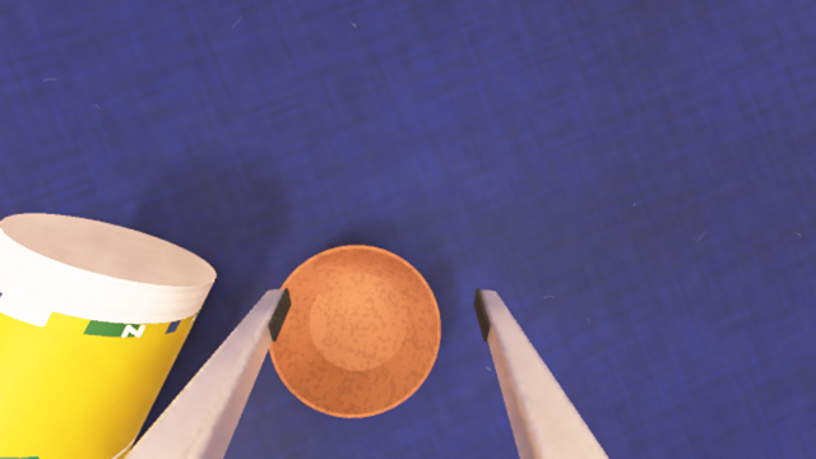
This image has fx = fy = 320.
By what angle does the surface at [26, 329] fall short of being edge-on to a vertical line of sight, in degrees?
Approx. 81°.
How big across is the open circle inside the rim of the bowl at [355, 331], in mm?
Approx. 78 millimeters.
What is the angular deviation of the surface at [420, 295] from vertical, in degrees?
Approx. 39°.
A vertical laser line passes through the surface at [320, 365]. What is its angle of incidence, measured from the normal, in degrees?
Approx. 47°.
